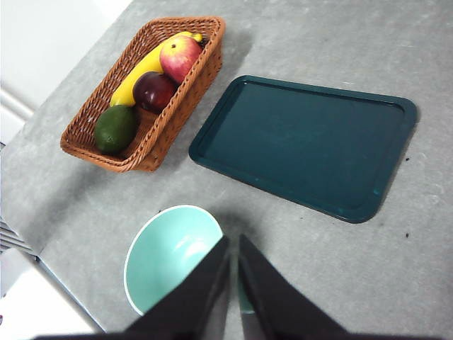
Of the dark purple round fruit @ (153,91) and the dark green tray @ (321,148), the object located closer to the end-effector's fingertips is the dark green tray.
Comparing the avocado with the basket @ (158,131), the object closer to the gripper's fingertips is the basket.
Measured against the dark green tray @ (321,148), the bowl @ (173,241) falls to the left in the image.
